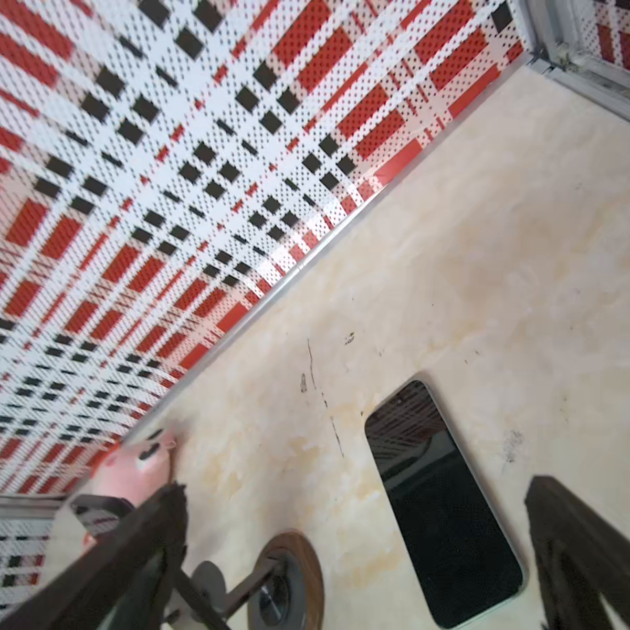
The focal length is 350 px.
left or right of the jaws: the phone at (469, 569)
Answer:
right
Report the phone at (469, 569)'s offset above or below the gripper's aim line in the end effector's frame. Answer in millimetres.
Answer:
down: 154 mm
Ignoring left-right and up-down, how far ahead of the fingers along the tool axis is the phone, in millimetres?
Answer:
68 mm
